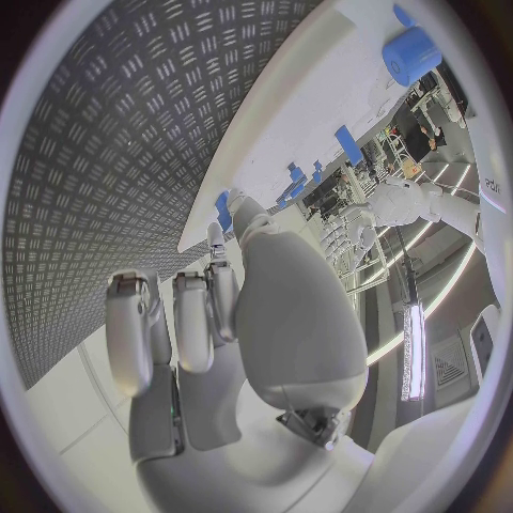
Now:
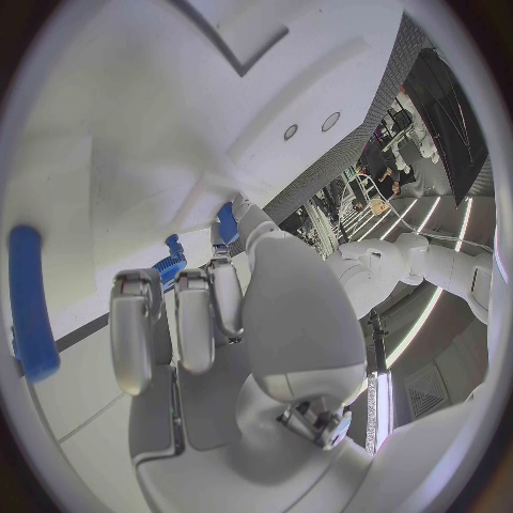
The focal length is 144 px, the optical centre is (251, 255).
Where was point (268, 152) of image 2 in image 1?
[359, 126]
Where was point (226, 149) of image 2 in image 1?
[353, 124]
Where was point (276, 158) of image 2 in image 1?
[359, 128]
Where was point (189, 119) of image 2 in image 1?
[355, 116]
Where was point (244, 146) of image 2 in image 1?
[356, 124]
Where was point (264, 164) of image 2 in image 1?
[355, 130]
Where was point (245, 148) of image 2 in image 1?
[356, 124]
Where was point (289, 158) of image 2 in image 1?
[361, 128]
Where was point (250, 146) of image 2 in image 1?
[357, 124]
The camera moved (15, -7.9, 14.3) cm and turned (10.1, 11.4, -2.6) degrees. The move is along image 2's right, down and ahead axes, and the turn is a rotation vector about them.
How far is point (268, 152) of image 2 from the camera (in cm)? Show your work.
Match in image 1: (359, 126)
Lens distortion: too large to triangulate
Depth: about 10.3 cm
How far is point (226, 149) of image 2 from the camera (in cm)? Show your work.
Match in image 1: (353, 124)
Lens distortion: too large to triangulate
Depth: about 7.7 cm
